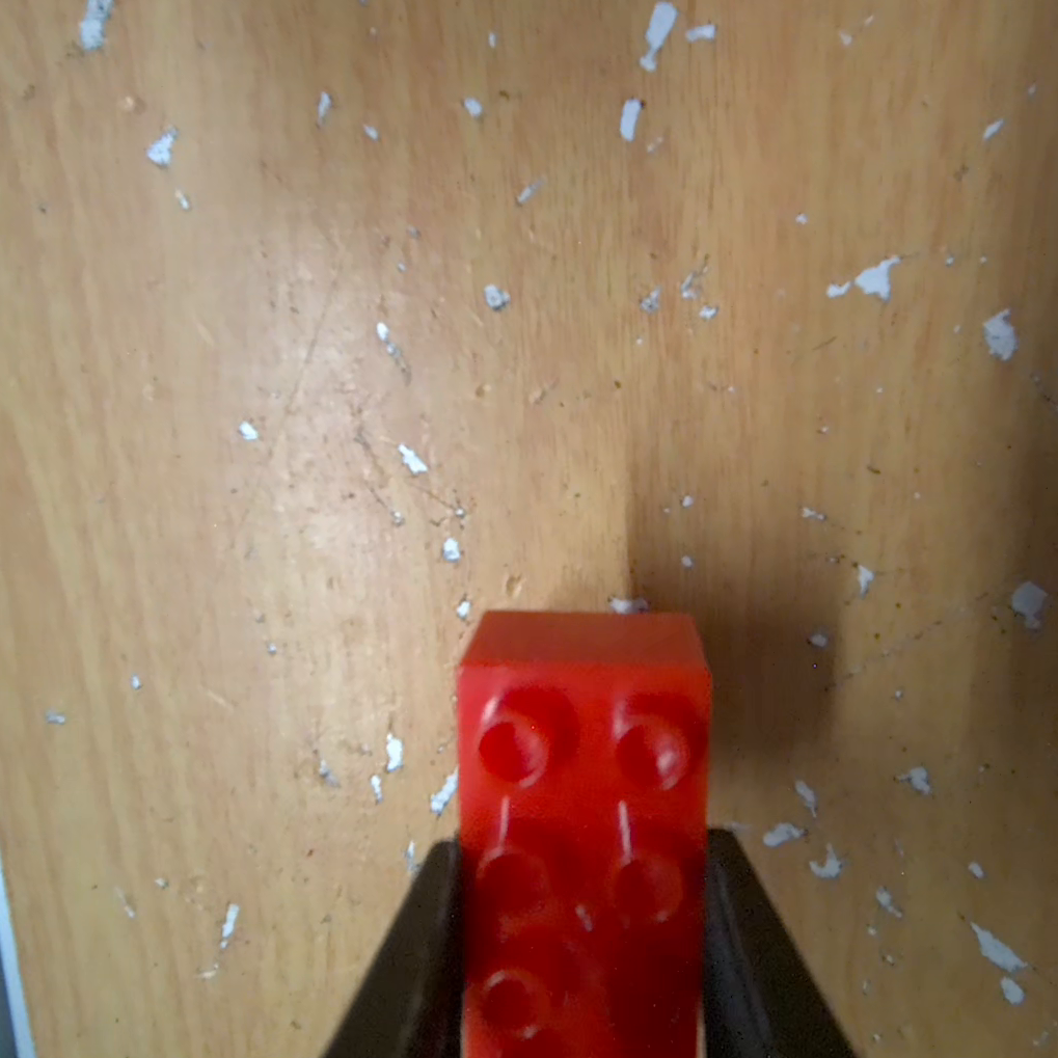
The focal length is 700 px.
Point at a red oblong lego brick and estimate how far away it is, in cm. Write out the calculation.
Position in the image: (584, 694)
Endpoints: (465, 859), (703, 859)
Size in the image = 703 - 465 = 238 px
Physical size ≈ 2.8 cm
Distance = focal length × physical size / size in the image = 700 × 2.8 / 238 = 8.2 cm
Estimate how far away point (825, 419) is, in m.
0.14
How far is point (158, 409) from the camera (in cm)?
14.7
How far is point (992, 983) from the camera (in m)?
0.15
